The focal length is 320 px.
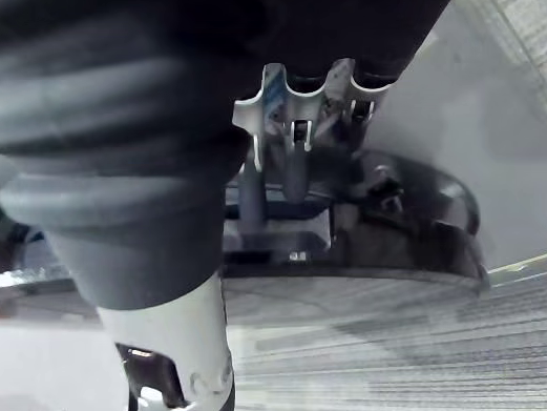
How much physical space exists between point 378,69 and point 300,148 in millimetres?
60

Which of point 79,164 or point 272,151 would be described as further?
point 272,151

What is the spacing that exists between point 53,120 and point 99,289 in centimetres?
3.4

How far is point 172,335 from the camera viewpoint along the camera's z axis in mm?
70

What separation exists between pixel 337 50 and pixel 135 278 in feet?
0.221

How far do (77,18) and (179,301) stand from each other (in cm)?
5.1

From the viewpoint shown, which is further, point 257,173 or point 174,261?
point 257,173

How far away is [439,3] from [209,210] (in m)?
0.066

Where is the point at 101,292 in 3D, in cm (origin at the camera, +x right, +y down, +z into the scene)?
(-3.5, 1.8, 6.2)

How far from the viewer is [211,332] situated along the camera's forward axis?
7.7cm

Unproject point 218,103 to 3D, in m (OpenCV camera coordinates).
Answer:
(-0.009, -0.017, 0.052)

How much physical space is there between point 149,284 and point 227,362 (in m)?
0.044

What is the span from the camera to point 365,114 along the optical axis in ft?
0.477

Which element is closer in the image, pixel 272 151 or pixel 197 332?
pixel 197 332

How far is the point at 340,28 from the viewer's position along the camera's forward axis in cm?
7.0

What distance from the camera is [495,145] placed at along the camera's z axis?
20.2 centimetres

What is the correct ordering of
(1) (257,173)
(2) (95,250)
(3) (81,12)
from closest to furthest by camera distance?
(3) (81,12)
(2) (95,250)
(1) (257,173)

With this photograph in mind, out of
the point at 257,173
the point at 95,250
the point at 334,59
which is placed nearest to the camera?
the point at 95,250

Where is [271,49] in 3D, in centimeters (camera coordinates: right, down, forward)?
(-0.1, -3.3, 6.7)

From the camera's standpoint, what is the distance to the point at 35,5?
3.7 cm

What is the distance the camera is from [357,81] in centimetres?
12.3

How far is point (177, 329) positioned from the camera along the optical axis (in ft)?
0.228

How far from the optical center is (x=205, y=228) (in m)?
0.062
